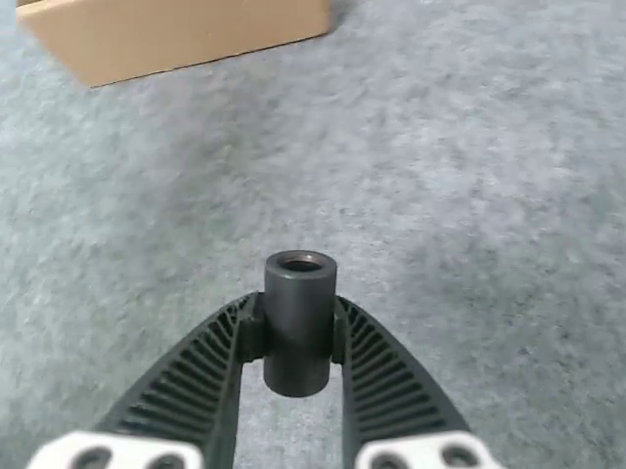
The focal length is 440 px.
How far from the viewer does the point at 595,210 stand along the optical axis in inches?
8.71

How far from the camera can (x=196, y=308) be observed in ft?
0.80

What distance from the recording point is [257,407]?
21.8 centimetres

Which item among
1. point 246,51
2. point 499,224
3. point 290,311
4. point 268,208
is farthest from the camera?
point 246,51

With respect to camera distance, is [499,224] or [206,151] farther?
[206,151]

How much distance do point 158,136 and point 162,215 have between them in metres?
0.06

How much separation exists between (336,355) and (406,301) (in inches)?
4.29

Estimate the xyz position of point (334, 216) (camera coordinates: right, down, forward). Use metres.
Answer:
(0.006, -0.010, 0.248)

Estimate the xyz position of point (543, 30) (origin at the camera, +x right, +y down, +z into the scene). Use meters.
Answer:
(0.132, -0.123, 0.266)

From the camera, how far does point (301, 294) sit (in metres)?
0.12

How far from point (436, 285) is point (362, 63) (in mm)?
152

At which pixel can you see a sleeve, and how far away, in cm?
(299,327), 11.9 cm

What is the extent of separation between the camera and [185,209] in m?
0.27

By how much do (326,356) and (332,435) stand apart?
101 mm

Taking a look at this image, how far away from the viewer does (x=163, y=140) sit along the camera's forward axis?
0.958ft

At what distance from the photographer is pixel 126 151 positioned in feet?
0.96

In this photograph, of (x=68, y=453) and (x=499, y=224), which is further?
(x=499, y=224)

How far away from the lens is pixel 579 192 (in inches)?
8.89
